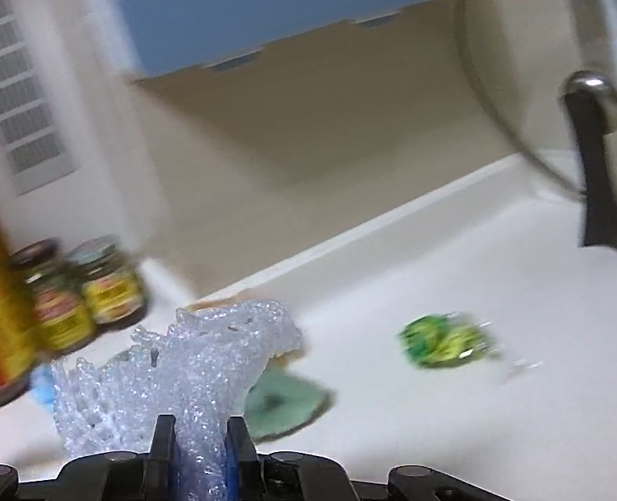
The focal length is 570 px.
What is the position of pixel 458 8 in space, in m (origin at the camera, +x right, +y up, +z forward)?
(0.178, 0.270, 0.604)

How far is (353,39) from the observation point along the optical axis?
1.799 feet

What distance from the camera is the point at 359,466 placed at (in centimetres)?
36.2

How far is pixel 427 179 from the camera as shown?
629 mm

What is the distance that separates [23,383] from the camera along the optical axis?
0.557 meters

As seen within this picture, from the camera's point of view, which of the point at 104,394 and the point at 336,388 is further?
the point at 336,388

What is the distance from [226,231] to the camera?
0.521 metres

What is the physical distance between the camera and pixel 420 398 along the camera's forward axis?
0.413m

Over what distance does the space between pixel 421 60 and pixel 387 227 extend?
0.184 meters

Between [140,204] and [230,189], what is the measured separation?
0.387 ft

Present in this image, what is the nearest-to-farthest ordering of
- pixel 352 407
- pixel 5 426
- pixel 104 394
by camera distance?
pixel 104 394 → pixel 352 407 → pixel 5 426

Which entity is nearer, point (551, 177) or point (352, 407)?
point (352, 407)

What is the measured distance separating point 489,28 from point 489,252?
269mm

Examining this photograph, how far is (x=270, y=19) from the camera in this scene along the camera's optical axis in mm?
424

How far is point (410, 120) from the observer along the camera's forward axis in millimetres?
603

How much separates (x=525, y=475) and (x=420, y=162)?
14.86 inches

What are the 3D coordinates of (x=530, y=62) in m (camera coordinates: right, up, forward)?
(0.276, 0.227, 0.647)

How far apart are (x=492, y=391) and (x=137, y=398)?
320mm

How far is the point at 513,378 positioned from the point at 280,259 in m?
0.249

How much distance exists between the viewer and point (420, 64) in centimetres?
59.5

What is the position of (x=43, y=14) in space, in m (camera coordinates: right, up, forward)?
(-0.299, 0.288, 0.597)

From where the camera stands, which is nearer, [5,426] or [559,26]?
[5,426]

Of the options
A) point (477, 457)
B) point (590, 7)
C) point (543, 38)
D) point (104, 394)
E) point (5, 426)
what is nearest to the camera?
point (104, 394)
